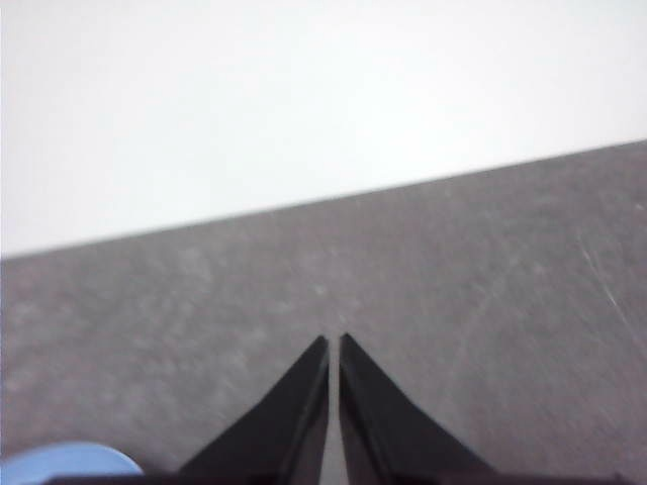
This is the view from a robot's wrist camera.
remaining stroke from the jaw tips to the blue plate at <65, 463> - 0.149 m.
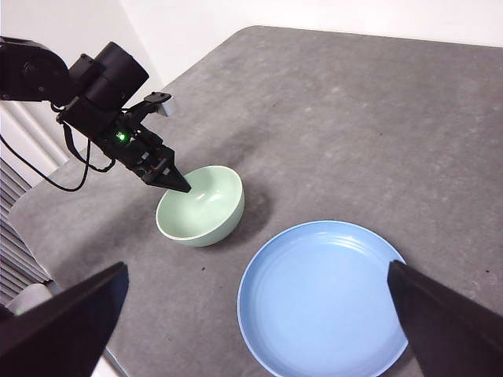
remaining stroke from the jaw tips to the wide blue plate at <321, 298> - 0.235 m.
